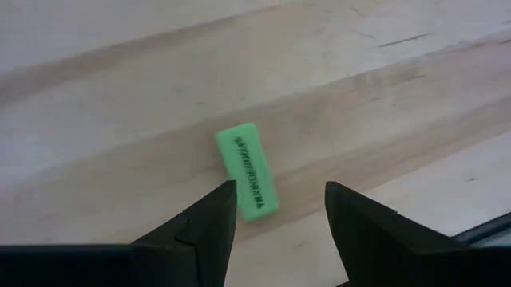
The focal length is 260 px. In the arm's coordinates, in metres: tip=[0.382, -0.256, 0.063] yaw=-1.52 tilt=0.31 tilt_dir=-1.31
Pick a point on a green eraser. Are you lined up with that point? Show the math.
Green eraser: pixel (248, 171)
Going straight down, the gripper lands at: (256, 162)
Offset right in the image ≈ -0.004 m
Offset up in the image ≈ -0.005 m
Image right, in the arm's axes = (cos(yaw), sin(yaw)) = (cos(-1.52), sin(-1.52)) = (0.051, -0.999)
Image up, in the arm's axes = (-sin(yaw), cos(yaw)) = (0.999, 0.051)
Move = offset right × image right + offset up × image up = -0.004 × (0.051, -0.999) + (-0.005) × (0.999, 0.051) = (-0.005, 0.004) m
New position = tip + move = (0.382, -0.256) + (-0.005, 0.004) = (0.377, -0.252) m
Length of the move = √((-0.005)² + 0.004²) = 0.006 m
Lined up (within 0.02 m)? 0.006 < 0.02, so yes
